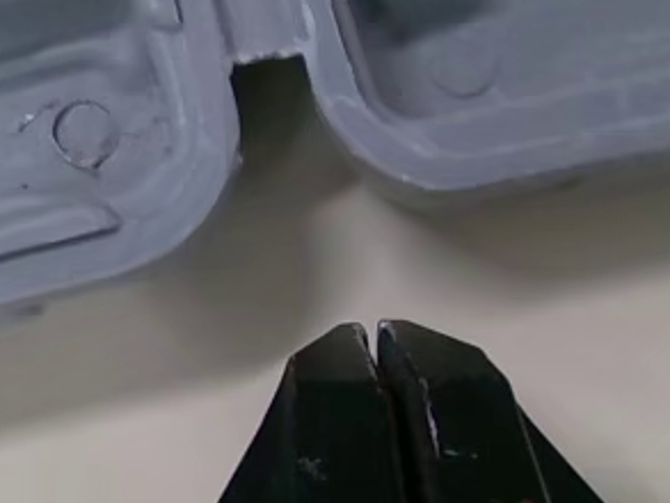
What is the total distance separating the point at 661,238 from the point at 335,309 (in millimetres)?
41

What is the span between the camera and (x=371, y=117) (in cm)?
9.6

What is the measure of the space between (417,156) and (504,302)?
0.03 meters

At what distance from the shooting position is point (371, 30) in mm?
110

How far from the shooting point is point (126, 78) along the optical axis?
111mm

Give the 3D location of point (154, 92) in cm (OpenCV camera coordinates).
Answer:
(-2.2, -1.9, 11.0)

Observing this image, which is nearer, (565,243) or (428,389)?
(428,389)

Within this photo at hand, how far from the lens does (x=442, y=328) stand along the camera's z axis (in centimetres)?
10.8

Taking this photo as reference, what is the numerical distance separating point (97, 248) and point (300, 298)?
0.086ft

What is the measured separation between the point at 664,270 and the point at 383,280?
1.35 inches

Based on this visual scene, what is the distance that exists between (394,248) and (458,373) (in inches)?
1.14

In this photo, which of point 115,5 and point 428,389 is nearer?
point 428,389

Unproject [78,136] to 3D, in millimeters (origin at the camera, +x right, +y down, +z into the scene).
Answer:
(-31, -14, 109)

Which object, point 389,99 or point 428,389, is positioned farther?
point 389,99

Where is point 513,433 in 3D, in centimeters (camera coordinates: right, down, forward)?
(1.4, 1.5, 7.3)

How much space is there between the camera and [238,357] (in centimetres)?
10.5

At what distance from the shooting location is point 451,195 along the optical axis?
9.4 cm

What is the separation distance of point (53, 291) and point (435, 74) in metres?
0.05

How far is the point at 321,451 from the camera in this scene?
0.07 meters

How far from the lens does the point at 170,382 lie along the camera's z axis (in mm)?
104

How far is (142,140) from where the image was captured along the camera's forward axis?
108 mm
